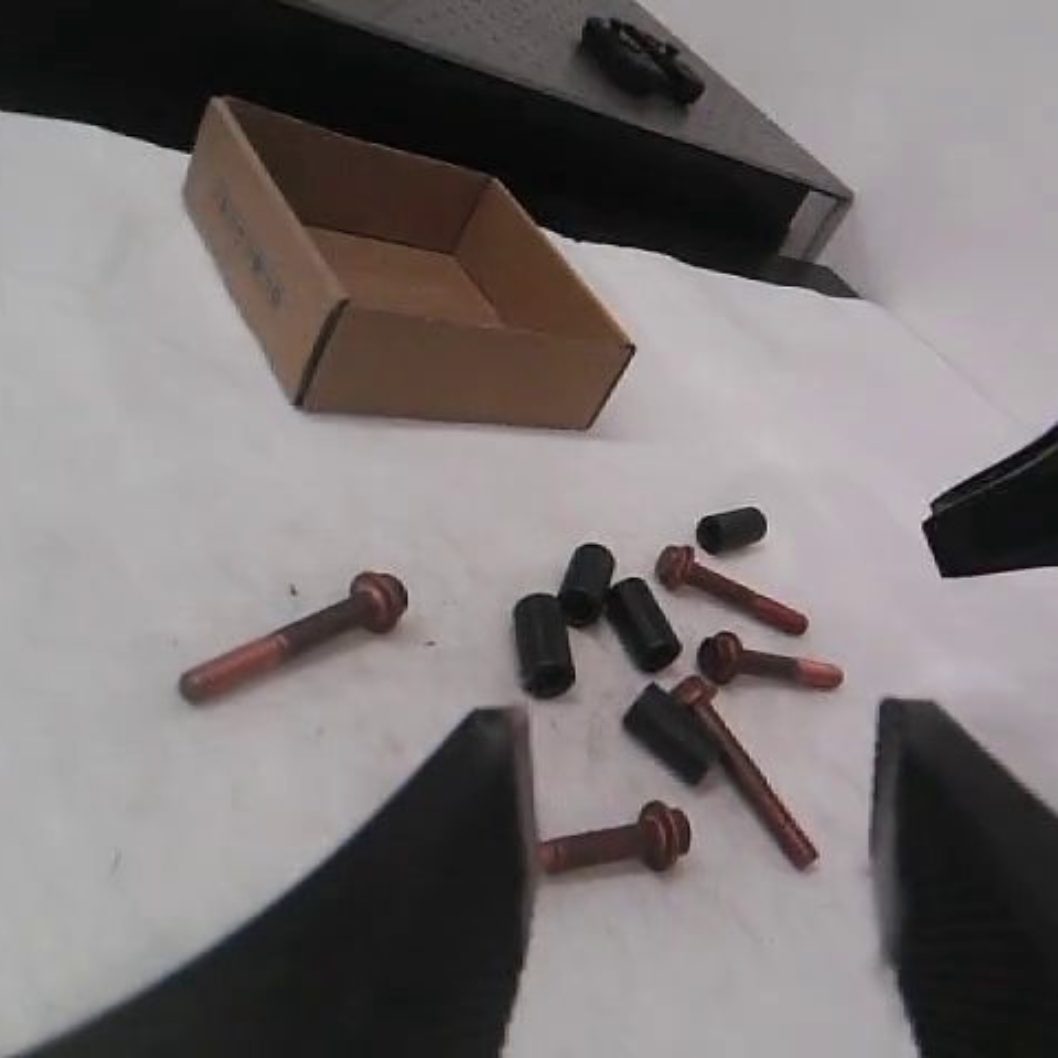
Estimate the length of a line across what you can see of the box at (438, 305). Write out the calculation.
Real span: about 18.8 cm
Edges: (199, 233), (627, 363)
Span in the image = sqrt((627 - 199)^2 + (363 - 233)^2) = 447 px
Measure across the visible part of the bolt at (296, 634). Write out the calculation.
Real span: about 7.2 cm
Edges: (179, 681), (404, 591)
Span in the image = sqrt((404 - 179)^2 + (681 - 591)^2) = 242 px
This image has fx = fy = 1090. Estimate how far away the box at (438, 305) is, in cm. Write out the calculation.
Distance from the camera = focal length * real span / span in the image = 1090 * 18.8 / 447 = 45.8 cm
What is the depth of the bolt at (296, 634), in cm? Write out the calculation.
Distance from the camera = focal length * real span / span in the image = 1090 * 7.2 / 242 = 32.4 cm
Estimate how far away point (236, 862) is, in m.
0.26
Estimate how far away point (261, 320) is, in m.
0.43
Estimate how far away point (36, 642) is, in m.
0.28
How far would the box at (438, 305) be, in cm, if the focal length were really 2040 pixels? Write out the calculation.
Distance from the camera = focal length * real span / span in the image = 2040 * 18.8 / 447 = 85.8 cm
